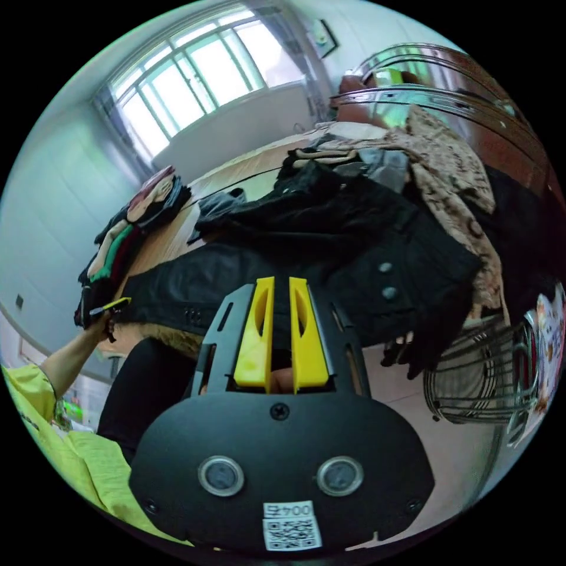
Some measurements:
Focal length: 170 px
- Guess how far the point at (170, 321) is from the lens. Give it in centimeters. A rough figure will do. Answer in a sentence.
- Along the camera's viewing axis, the point at (170, 321) is 37 centimeters out.
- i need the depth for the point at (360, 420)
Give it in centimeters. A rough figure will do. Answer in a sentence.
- Looking through the camera, the point at (360, 420) is about 4 centimeters away.
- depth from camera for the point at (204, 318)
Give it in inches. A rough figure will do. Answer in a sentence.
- The range from the camera to the point at (204, 318) is 13 inches.
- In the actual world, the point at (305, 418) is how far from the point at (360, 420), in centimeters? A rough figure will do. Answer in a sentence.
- The point at (305, 418) and the point at (360, 420) sit about 2 centimeters from each other.
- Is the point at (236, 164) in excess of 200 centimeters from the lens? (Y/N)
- N.
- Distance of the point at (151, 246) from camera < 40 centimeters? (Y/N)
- N.
